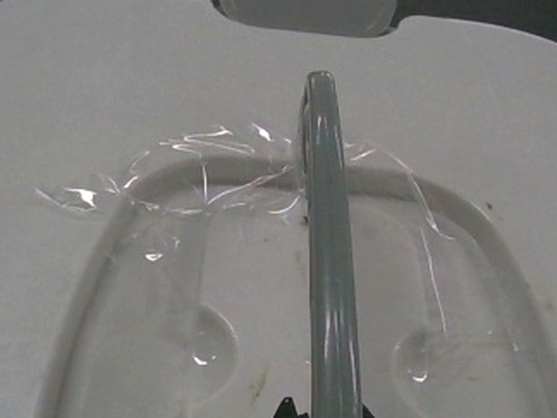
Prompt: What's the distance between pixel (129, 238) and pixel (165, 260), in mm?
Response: Just about 11 mm.

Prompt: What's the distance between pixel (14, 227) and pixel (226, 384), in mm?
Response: Just about 63 mm.

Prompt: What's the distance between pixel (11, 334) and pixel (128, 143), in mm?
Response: Just about 66 mm.

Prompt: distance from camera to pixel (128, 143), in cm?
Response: The depth is 18.5 cm.

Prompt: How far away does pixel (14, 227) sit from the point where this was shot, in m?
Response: Roughly 0.157 m from the viewpoint.

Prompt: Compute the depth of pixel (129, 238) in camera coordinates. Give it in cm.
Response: 16.0 cm.

